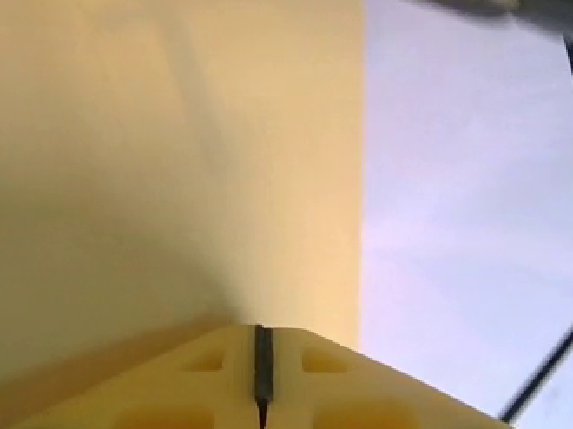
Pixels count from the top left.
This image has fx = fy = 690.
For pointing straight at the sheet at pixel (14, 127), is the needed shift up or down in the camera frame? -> up
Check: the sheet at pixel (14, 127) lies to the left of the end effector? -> yes
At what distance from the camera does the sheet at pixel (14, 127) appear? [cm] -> 7.9 centimeters
